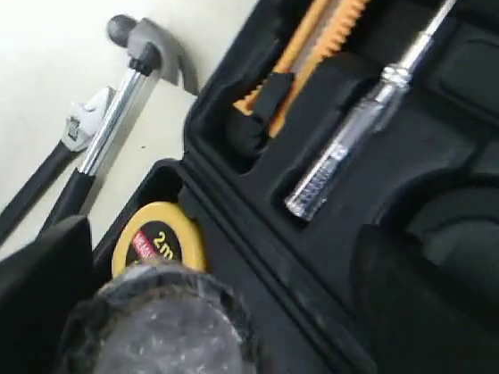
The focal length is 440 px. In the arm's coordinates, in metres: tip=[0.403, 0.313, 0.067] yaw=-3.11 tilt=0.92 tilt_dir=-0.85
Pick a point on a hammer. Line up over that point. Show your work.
Hammer: at (120, 107)
Going straight down, the gripper lands at: (315, 272)
Error right in the image ~ -0.152 m
Error up in the image ~ 0.110 m
Image right, in the arm's axes = (cos(yaw), sin(yaw)) = (cos(-3.11), sin(-3.11)) = (-1.000, -0.032)
Image up, in the arm's axes = (-sin(yaw), cos(yaw)) = (0.032, -1.000)
Move = error right * image right + error up * image up = -0.152 * (-1.000, -0.032) + 0.110 * (0.032, -1.000) = (0.156, -0.105) m
New position = tip + move = (0.403, 0.313) + (0.156, -0.105) = (0.559, 0.208) m
Length of the move = sqrt(0.156**2 + (-0.105)**2) = 0.188 m
Lined up before the move (within 0.02 m)? 0.188 >= 0.02, so no
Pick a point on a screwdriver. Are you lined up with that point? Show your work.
Screwdriver: at (357, 128)
Going straight down, the gripper lands at: (315, 272)
Error right in the image ~ 0.019 m
Error up in the image ~ 0.053 m
Image right, in the arm's axes = (cos(yaw), sin(yaw)) = (cos(-3.11), sin(-3.11)) = (-1.000, -0.032)
Image up, in the arm's axes = (-sin(yaw), cos(yaw)) = (0.032, -1.000)
Move = error right * image right + error up * image up = 0.019 * (-1.000, -0.032) + 0.053 * (0.032, -1.000) = (-0.017, -0.054) m
New position = tip + move = (0.403, 0.313) + (-0.017, -0.054) = (0.386, 0.259) m
Length of the move = sqrt((-0.017)**2 + (-0.054)**2) = 0.057 m
Lined up (within 0.02 m)? 0.057 >= 0.02, so no
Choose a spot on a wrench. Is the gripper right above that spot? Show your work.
Wrench: at (40, 185)
Going straight down, the gripper lands at: (315, 272)
Error right in the image ~ -0.242 m
Error up in the image ~ 0.067 m
Image right, in the arm's axes = (cos(yaw), sin(yaw)) = (cos(-3.11), sin(-3.11)) = (-1.000, -0.032)
Image up, in the arm's axes = (-sin(yaw), cos(yaw)) = (0.032, -1.000)
Move = error right * image right + error up * image up = -0.242 * (-1.000, -0.032) + 0.067 * (0.032, -1.000) = (0.244, -0.059) m
New position = tip + move = (0.403, 0.313) + (0.244, -0.059) = (0.647, 0.254) m
Length of the move = sqrt(0.244**2 + (-0.059)**2) = 0.251 m
Lined up (within 0.02 m)? 0.251 >= 0.02, so no
